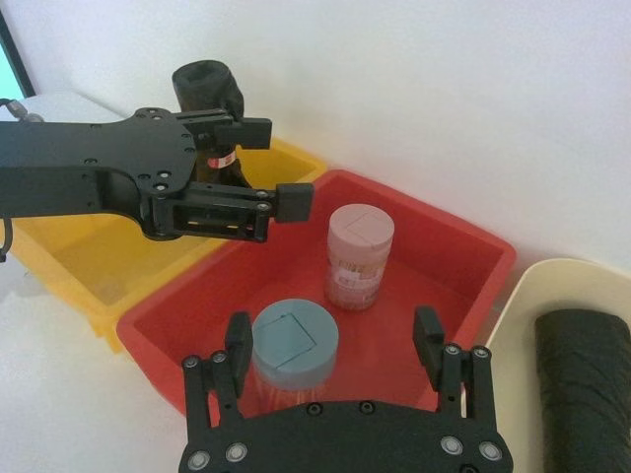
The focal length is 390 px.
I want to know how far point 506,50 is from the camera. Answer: 25.5 cm
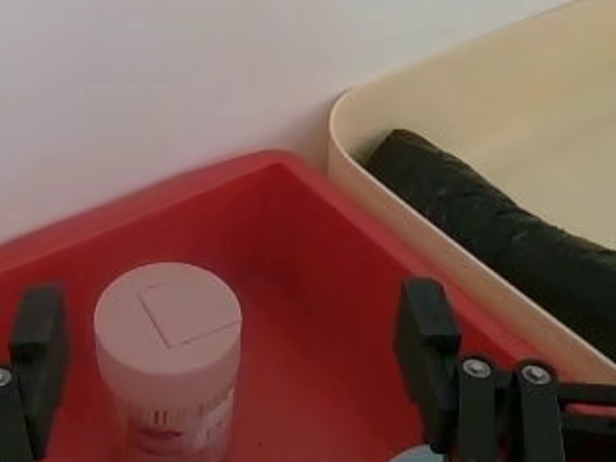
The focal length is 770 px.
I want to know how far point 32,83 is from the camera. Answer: 26.5 cm
